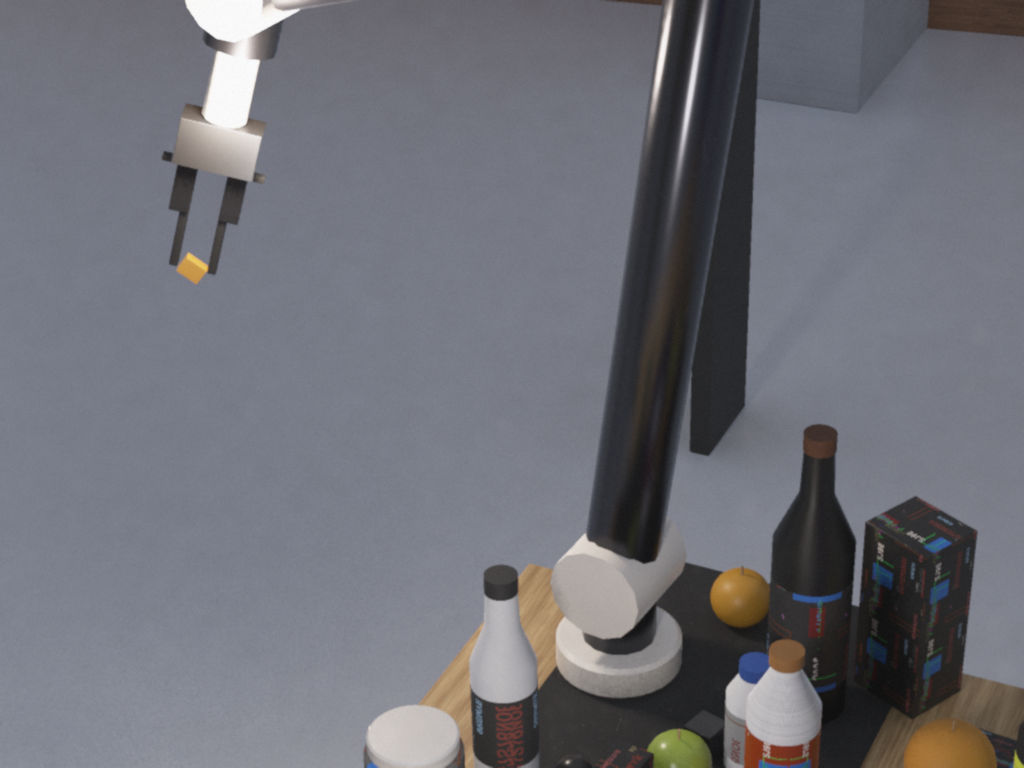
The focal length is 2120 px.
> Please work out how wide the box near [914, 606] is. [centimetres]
10 centimeters
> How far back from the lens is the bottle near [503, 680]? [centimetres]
184 centimeters
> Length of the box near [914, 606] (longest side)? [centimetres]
20 centimeters
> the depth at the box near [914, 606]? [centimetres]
194 centimeters
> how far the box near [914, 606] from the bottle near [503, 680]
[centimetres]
39 centimeters
